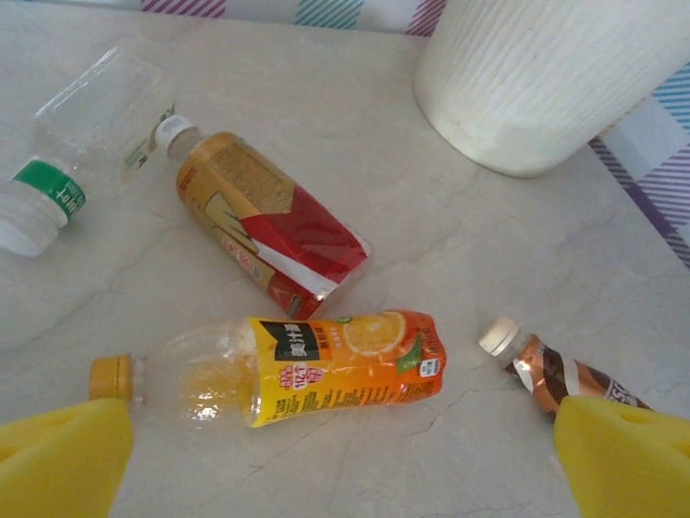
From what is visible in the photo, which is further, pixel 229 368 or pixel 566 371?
pixel 566 371

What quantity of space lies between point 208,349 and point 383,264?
18.4 centimetres

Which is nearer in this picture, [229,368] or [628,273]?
[229,368]

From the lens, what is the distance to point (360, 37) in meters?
0.55

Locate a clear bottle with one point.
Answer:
(65, 151)

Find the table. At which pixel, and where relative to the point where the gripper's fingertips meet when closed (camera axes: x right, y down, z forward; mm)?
(431, 259), offset (84, -36, 295)

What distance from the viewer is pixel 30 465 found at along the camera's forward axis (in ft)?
0.21

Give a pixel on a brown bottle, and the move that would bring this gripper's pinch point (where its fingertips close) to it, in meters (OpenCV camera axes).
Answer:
(561, 378), offset (0.165, 0.053, 0.220)

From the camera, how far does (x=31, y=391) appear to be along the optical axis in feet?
0.77

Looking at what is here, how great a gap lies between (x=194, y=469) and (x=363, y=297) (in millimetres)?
170

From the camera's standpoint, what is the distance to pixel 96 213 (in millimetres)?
302

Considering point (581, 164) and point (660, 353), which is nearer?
point (660, 353)

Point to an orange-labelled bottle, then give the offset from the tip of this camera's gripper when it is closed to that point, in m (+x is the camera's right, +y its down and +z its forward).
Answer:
[323, 367], offset (-0.009, 0.025, 0.147)

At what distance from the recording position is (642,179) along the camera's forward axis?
24.40 inches

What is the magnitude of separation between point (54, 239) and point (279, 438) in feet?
0.61

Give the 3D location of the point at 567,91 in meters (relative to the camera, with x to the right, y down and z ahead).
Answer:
(0.213, -0.158, 0.390)

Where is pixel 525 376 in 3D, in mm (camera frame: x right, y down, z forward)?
(143, 88, 322)

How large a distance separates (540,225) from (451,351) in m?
0.22

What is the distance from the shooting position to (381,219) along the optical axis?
1.288 ft

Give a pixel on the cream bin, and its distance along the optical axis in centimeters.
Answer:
[539, 76], 38.8 centimeters

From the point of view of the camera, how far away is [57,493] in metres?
0.07

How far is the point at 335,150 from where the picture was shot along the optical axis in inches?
16.50

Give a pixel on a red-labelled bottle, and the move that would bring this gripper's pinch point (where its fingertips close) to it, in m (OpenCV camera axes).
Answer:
(270, 221), offset (-0.045, -0.060, 0.180)
